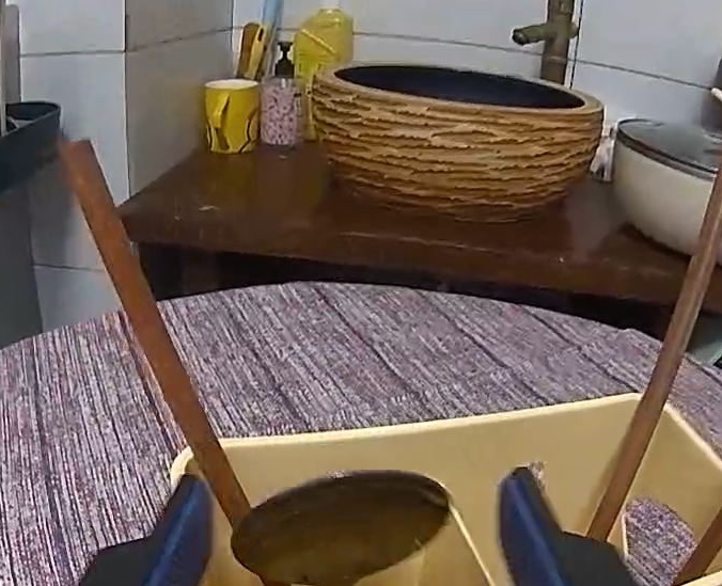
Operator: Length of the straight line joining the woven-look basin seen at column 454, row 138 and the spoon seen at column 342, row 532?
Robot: approx 588 millimeters
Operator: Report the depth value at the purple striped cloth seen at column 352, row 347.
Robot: It's roughly 486 millimeters from the lens.
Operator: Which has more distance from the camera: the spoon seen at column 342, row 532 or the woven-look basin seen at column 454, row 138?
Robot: The woven-look basin, it's more distant.
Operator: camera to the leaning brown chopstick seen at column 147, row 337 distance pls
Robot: The leaning brown chopstick seen at column 147, row 337 sits about 135 millimeters away.
